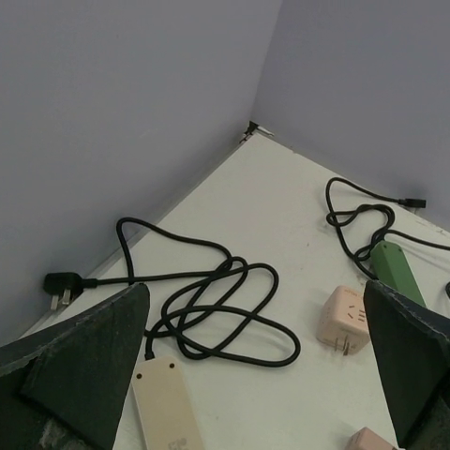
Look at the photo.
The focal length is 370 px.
Input: Ignoring left-right and up-down, how far ahead of the fingers along the tool axis is the plug at (343, 322)?
Options: 0.961 m | 0.244 m | 0.123 m | 0.484 m
Output: 0.123 m
Input: Ignoring left-right and up-down, how far ahead of the fingers along the tool axis is the green power strip?
Options: 0.235 m | 0.387 m | 0.087 m | 0.143 m
Output: 0.235 m
Input: Is the beige cube at (367, 436) less than 0.16 m away from the gripper tips or not?
Options: No | Yes
Output: No
